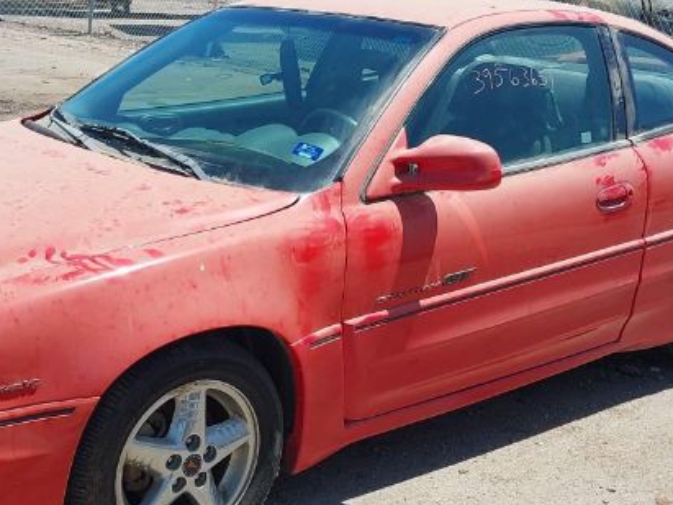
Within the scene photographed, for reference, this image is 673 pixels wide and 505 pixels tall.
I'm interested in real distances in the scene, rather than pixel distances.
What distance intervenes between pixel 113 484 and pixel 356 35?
1842mm

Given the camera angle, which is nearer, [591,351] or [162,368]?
[162,368]

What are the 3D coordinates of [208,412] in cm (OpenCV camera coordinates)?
(-36, 45, 304)

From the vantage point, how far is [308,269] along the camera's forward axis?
3109 millimetres

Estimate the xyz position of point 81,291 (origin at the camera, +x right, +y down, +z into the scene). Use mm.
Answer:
(-633, 95, 2650)

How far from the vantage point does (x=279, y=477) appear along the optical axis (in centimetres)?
366

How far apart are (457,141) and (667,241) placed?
137 centimetres

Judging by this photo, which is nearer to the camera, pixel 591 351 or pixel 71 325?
pixel 71 325

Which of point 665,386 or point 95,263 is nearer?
point 95,263

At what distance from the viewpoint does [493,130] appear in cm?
378

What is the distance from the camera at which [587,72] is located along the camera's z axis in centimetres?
421

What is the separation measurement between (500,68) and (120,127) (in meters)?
1.32

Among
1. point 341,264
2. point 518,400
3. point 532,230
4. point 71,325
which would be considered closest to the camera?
point 71,325

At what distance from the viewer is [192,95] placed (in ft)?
13.0

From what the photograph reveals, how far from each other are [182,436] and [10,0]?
21.2 m

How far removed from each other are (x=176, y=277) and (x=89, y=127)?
46.0 inches

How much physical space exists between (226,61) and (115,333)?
68.4 inches

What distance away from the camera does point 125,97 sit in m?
3.95

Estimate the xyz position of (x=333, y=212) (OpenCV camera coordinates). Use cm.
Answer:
(-1, -12, 321)

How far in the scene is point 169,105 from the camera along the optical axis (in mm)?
3857

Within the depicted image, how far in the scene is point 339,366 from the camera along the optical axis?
127 inches

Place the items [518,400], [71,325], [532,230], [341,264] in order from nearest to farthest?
[71,325]
[341,264]
[532,230]
[518,400]

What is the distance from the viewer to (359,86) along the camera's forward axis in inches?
142
